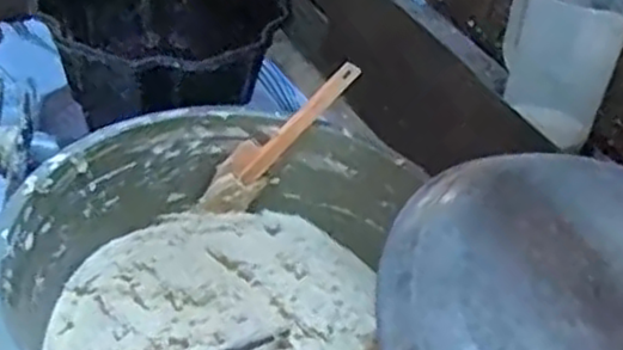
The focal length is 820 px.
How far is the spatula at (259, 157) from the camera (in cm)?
83.0
